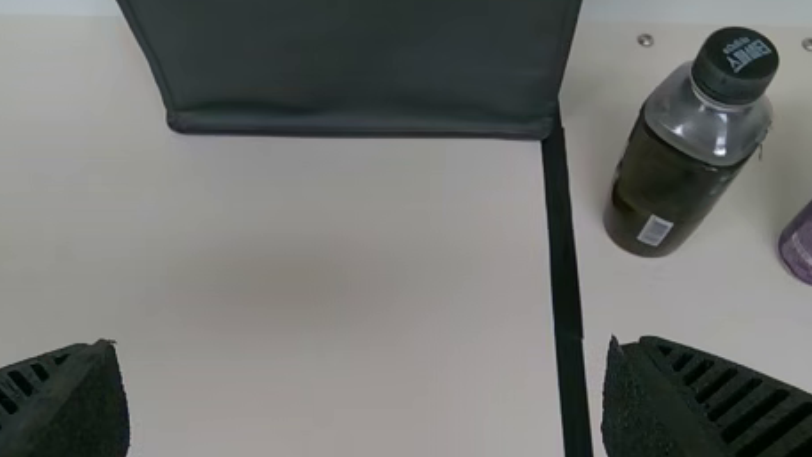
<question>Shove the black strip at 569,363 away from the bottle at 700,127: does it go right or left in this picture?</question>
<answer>left</answer>
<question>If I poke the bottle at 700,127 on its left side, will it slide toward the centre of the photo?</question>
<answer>no</answer>
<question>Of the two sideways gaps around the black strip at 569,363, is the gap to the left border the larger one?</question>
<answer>yes</answer>
